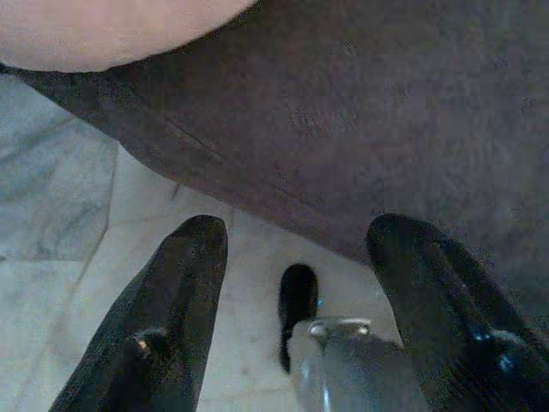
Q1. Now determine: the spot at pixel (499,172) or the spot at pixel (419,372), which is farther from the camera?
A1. spot at pixel (499,172)

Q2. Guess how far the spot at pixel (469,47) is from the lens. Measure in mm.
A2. 222

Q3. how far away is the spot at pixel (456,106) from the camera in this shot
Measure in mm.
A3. 226

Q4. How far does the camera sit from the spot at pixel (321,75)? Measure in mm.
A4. 236

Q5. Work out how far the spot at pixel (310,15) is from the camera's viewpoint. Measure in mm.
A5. 234

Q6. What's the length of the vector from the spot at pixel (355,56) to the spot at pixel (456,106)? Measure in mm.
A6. 75

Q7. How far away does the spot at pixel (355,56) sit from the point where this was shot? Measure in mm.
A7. 232

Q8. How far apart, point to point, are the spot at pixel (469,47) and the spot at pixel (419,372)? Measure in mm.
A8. 224

